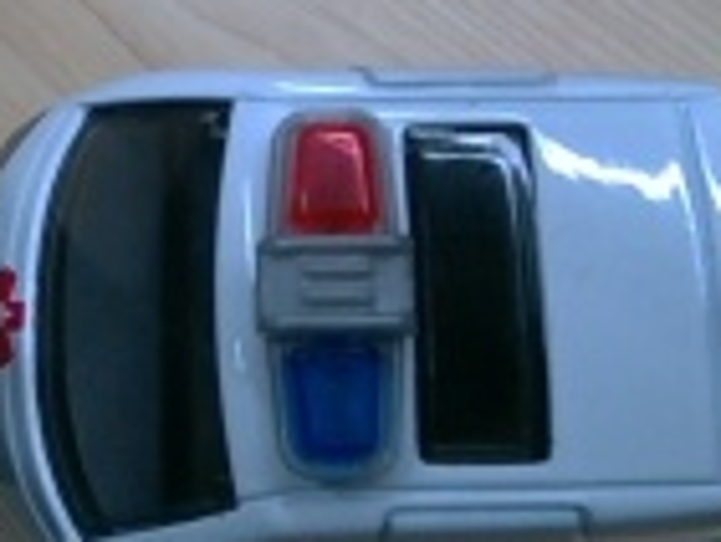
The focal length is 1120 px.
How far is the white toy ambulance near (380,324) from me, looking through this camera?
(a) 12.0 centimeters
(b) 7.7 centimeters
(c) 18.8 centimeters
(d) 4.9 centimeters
(b) 7.7 centimeters
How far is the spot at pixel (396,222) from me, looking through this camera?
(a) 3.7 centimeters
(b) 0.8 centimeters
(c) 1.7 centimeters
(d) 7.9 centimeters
(d) 7.9 centimeters
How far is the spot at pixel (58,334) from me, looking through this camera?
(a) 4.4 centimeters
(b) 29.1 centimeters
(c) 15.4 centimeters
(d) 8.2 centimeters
(d) 8.2 centimeters
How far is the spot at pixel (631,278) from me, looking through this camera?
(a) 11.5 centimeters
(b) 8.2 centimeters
(b) 8.2 centimeters
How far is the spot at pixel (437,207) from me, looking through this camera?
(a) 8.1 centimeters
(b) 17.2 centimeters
(a) 8.1 centimeters
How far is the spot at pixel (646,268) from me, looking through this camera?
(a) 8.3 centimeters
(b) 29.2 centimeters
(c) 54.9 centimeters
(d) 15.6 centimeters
(a) 8.3 centimeters
